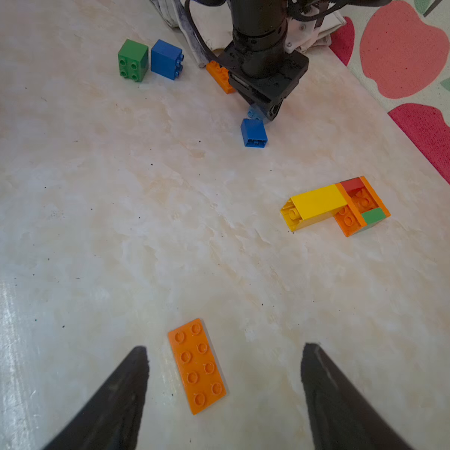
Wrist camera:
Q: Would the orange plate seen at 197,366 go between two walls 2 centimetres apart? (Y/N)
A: N
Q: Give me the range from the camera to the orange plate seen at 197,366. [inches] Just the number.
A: 8.9
